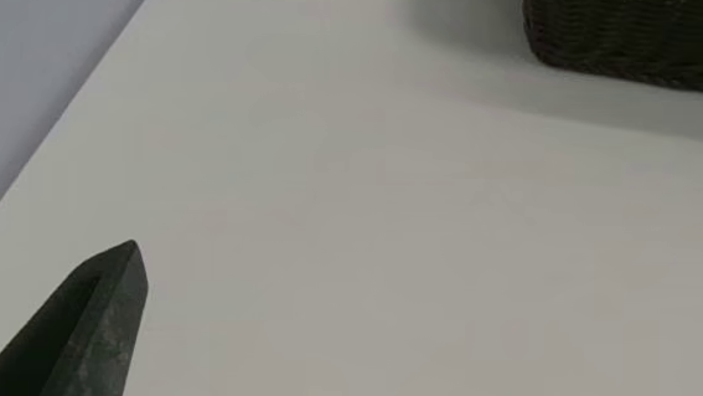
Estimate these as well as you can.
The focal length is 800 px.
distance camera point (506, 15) Roughly 55.0 cm from the viewpoint.
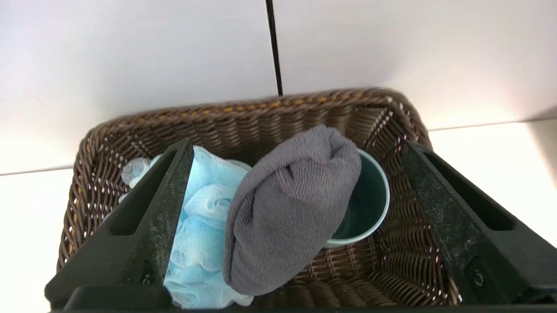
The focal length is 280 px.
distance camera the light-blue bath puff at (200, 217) Roughly 20.5 cm from the viewpoint.
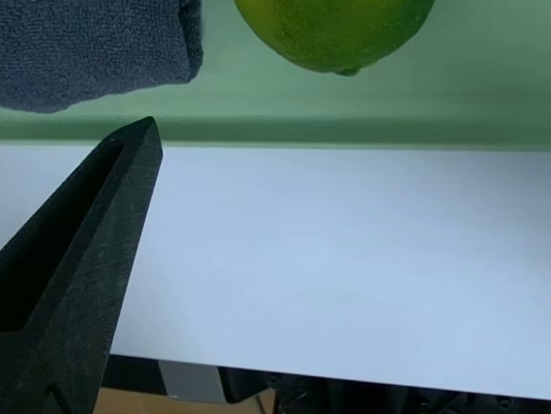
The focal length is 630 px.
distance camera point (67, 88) Roughly 22.3 cm from the viewpoint.
